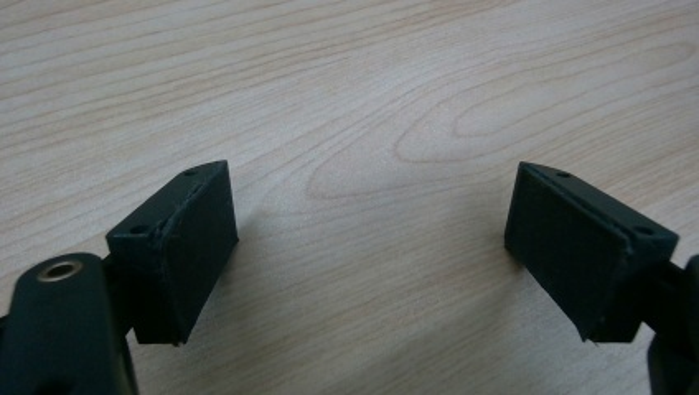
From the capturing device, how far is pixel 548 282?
0.269ft

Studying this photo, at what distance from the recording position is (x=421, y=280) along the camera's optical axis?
0.098 m

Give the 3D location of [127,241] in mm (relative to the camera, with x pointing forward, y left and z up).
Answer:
(63, 39, -8)

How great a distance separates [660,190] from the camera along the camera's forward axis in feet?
0.359

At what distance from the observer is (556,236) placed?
0.258 ft

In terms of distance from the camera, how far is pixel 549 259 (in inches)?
3.19

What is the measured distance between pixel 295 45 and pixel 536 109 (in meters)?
0.089

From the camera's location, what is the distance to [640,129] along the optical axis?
119mm

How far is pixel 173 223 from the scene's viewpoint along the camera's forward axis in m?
0.068

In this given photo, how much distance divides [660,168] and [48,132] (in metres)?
0.198

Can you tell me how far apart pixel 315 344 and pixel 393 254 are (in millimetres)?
32

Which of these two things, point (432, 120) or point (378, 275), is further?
point (432, 120)

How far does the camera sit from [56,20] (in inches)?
5.43

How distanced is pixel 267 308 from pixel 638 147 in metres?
0.127

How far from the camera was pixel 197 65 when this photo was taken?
5.07 inches

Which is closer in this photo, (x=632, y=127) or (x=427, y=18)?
(x=632, y=127)

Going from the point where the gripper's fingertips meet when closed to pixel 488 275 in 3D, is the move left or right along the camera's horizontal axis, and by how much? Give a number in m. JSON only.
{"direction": "right", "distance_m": 0.034}

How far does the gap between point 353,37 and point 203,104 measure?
0.198 feet

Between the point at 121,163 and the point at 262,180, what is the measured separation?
0.046 meters

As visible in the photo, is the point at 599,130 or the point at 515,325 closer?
the point at 515,325

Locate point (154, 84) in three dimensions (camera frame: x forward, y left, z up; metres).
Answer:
(0.125, 0.069, 0.040)

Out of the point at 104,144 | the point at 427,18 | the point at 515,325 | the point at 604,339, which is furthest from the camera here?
the point at 427,18

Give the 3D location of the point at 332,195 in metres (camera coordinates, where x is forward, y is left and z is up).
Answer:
(0.108, 0.005, 0.001)

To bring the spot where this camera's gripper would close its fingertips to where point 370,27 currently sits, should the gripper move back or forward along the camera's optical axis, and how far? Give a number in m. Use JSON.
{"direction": "forward", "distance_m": 0.030}

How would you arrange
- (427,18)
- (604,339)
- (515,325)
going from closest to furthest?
(604,339) < (515,325) < (427,18)

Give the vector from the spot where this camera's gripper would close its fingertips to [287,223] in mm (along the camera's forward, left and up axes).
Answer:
(-3, 23, -12)

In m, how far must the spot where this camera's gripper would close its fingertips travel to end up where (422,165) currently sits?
0.019
